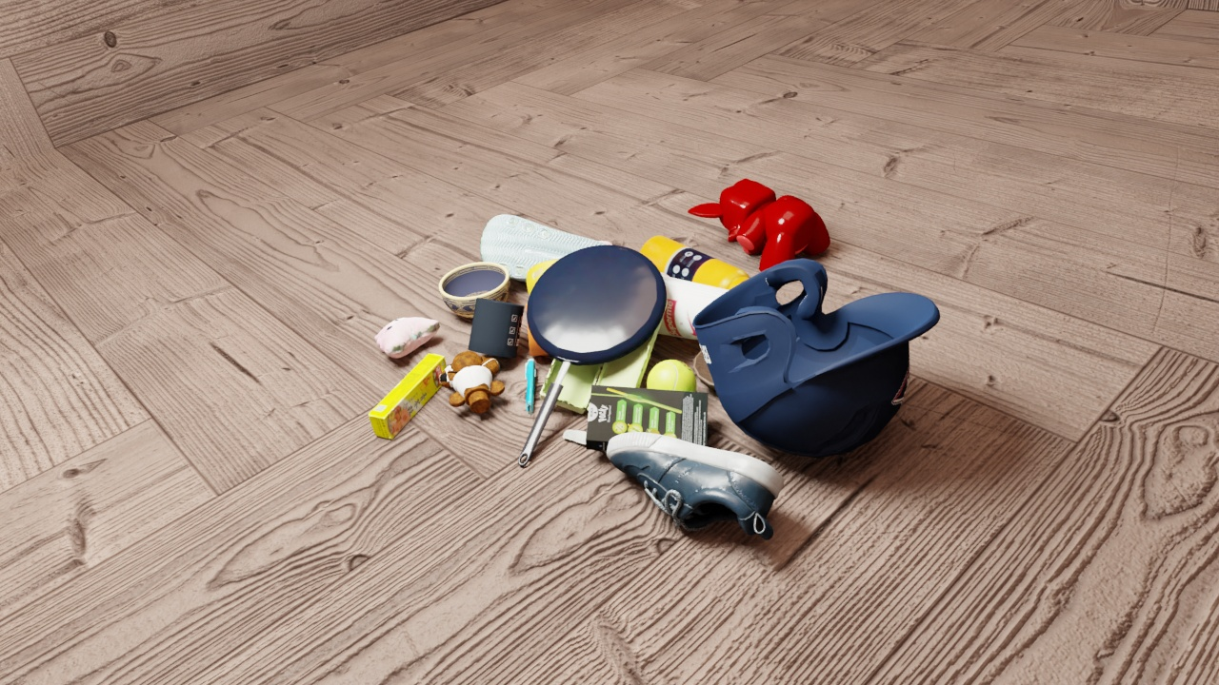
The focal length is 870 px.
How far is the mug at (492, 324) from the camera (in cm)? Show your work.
Edge pixels: (500, 301), (490, 356)
Actual size ≈ 8.4 cm
Size in pixels = sqrt((500 - 490)^2 + (356 - 301)^2) = 56 px
Depth = focal length * actual size / size in pixels = 870 * 8.4 / 56 = 130.5 cm
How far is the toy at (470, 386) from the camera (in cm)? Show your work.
Edge pixels: (474, 351), (474, 412)
Actual size ≈ 8.5 cm
Size in pixels = 412 - 351 = 61 px
Depth = focal length * actual size / size in pixels = 870 * 8.5 / 61 = 121.2 cm
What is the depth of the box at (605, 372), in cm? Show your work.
Edge pixels: (540, 394), (651, 353)
Actual size ≈ 16.2 cm
Size in pixels = sqrt((651 - 540)^2 + (394 - 353)^2) = 118 px
Depth = focal length * actual size / size in pixels = 870 * 16.2 / 118 = 119.4 cm
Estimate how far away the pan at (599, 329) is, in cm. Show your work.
Edge pixels: (665, 306), (519, 456)
Actual size ≈ 28.0 cm
Size in pixels = sqrt((665 - 519)^2 + (456 - 306)^2) = 209 px
Depth = focal length * actual size / size in pixels = 870 * 28.0 / 209 = 116.6 cm
